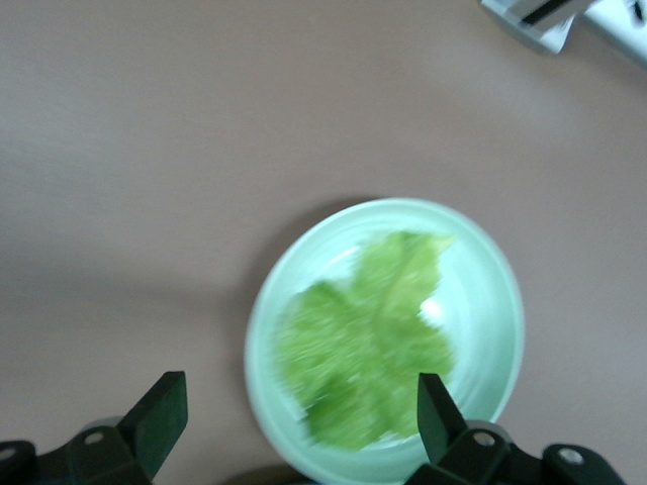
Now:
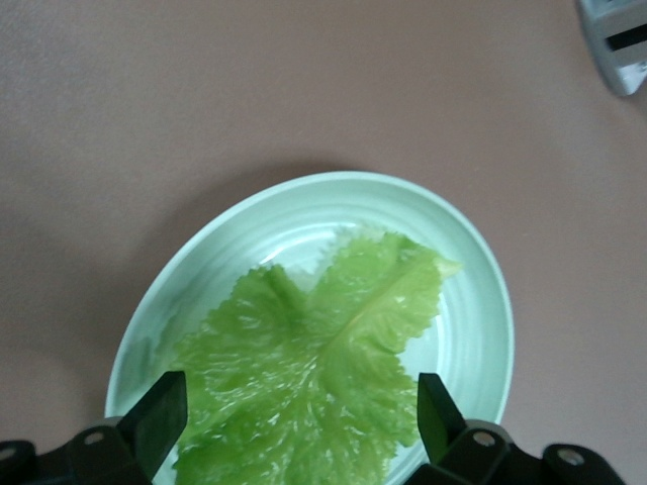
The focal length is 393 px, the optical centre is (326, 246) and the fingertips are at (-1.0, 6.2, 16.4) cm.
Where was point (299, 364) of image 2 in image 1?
[358, 337]
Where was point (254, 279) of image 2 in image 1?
[312, 293]
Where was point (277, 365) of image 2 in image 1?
[344, 342]
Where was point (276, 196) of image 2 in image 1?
[311, 237]
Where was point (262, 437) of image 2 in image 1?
[348, 390]
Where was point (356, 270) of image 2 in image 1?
[375, 266]
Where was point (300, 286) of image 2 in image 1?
[342, 288]
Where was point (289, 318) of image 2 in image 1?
[342, 310]
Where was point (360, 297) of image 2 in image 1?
[384, 283]
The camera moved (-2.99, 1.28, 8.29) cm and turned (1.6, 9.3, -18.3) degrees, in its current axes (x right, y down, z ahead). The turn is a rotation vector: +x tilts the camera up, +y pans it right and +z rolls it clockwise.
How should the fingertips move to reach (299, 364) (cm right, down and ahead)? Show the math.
Match in image 1: (358, 337)
Lens distortion: small
With the camera's turn undone = (358, 337) rotated by (-1.6, -9.3, 18.3) degrees = (263, 344)
Parallax in x = 263 − 299 = -36 px
Pixels from centre = 263 − 326 = -63 px
Depth = (focal length × move right − pixels from centre × move ahead) / parallax = (393 × (-2.99) − (-63) × 8.29) / (-36) = (-1175.07 − (-522.27)) / (-36) = -652.8 / (-36) = 18.1 cm
Right of the camera = (x − centre x) × depth / focal length = (299 − 326) × 18.1 / 393 = -1.2 cm
Down from the camera = (y − centre y) × depth / focal length = (364 − 246) × 18.1 / 393 = 5.4 cm
Offset = (right, down, depth) − fingertips = (-1.2, 5.4, 18.1) − (-1.0, 6.2, 16.4) = (-0.2, -0.8, 1.7) cm
Between the fingers? no
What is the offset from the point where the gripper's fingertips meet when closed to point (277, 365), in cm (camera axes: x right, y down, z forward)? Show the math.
Match in image 1: (344, 342)
Lens distortion: small
With the camera's turn undone = (344, 342) rotated by (-1.6, -9.3, 18.3) degrees = (247, 345)
Parallax in x = 247 − 277 = -30 px
Pixels from centre = 247 − 326 = -79 px
Depth = (focal length × move right − pixels from centre × move ahead) / parallax = (393 × (-2.99) − (-79) × 8.29) / (-30) = (-1175.07 − (-654.91)) / (-30) = -520.16 / (-30) = 17.3 cm
Right of the camera = (x − centre x) × depth / focal length = (277 − 326) × 17.3 / 393 = -2.2 cm
Down from the camera = (y − centre y) × depth / focal length = (365 − 246) × 17.3 / 393 = 5.2 cm
Offset = (right, down, depth) − fingertips = (-2.2, 5.2, 17.3) − (-1.0, 6.2, 16.4) = (-1.2, -1.0, 0.9) cm
Between the fingers? maybe
